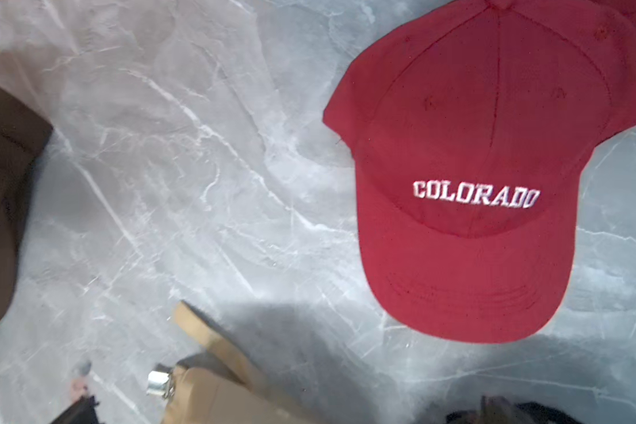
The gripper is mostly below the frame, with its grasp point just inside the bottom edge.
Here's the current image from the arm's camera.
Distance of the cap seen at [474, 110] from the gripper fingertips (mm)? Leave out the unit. 200
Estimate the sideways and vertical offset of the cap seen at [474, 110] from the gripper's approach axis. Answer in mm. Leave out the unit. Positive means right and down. 109, -30
